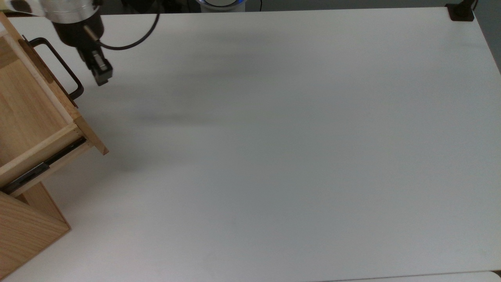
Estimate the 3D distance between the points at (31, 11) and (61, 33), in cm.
4.7
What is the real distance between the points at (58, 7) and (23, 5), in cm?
6.2
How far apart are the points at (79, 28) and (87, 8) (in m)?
0.04
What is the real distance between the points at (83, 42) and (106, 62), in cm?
5.9
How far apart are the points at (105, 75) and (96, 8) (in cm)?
17.2
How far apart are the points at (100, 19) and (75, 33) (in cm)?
4.8
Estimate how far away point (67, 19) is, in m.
0.52
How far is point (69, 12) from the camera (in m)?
0.51
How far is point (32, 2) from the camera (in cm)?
50.1
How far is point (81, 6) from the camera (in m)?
0.52
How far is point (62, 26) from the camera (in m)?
0.54
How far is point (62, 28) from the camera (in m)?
0.54
